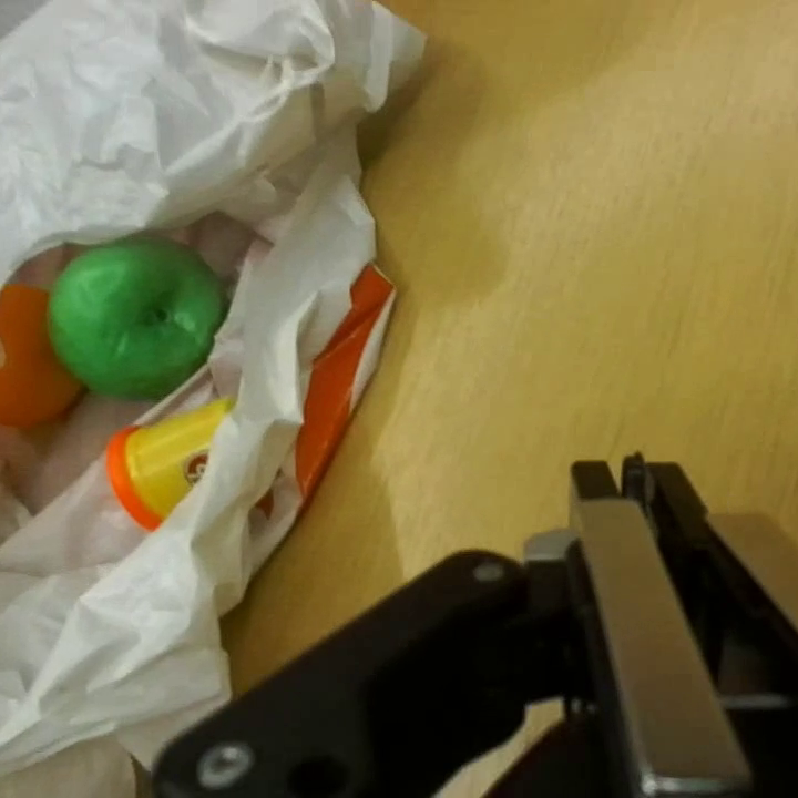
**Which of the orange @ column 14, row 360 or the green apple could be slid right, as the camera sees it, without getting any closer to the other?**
the green apple

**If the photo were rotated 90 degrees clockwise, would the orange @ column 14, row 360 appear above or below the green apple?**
above

